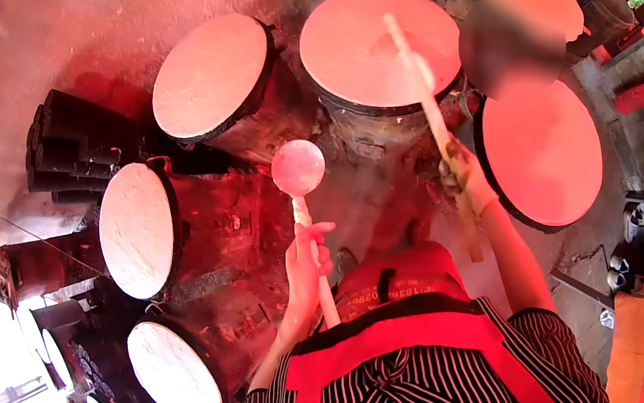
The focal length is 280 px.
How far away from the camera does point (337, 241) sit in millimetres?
1456

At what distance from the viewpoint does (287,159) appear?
0.48 metres

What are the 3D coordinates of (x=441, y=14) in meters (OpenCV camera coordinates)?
(0.275, -0.458, 0.502)

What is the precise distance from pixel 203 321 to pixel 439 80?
93.1 centimetres

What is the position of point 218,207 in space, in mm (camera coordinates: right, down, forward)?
(-342, 18, 865)

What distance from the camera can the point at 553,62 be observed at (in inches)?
23.42

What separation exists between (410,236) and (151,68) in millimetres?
1519

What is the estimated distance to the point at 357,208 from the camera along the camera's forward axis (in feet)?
4.59

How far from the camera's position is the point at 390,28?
1.716 feet

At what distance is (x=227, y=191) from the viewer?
97.1 cm

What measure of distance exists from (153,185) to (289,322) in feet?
1.74

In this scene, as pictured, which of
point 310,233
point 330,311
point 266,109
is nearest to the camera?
point 330,311

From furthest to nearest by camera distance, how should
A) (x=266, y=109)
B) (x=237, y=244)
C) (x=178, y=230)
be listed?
(x=237, y=244) > (x=266, y=109) > (x=178, y=230)

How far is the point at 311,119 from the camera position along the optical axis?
3.367 ft

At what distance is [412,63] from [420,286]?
44.7 centimetres

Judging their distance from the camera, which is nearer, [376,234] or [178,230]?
[178,230]

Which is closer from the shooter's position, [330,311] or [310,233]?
[330,311]

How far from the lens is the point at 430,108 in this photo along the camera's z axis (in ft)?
1.65

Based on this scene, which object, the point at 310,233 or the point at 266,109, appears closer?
the point at 310,233

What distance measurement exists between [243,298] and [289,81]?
0.81 meters

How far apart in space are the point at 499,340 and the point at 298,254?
11.26 inches

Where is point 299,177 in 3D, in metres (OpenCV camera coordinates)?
(-0.040, -0.044, 0.497)

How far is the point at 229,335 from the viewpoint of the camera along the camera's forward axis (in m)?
0.78
